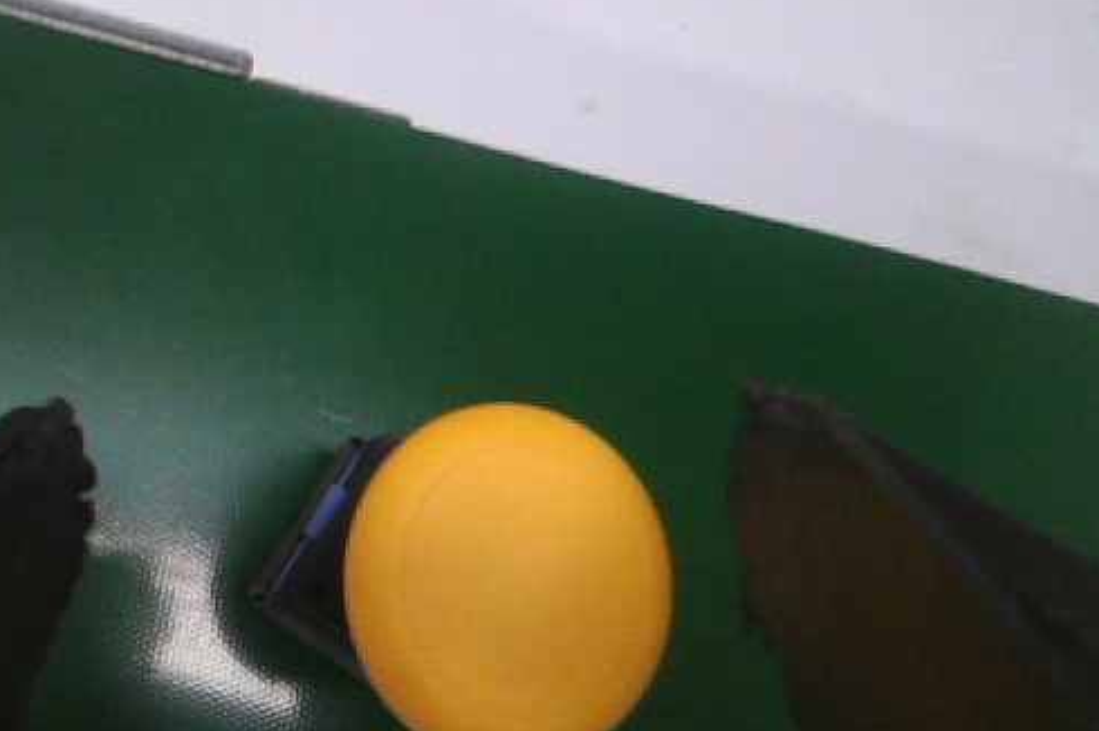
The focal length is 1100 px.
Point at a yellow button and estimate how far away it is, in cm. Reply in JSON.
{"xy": [508, 554], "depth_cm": 12.6}
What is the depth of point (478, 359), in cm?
20.6
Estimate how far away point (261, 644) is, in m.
0.183
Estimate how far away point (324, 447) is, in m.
0.195
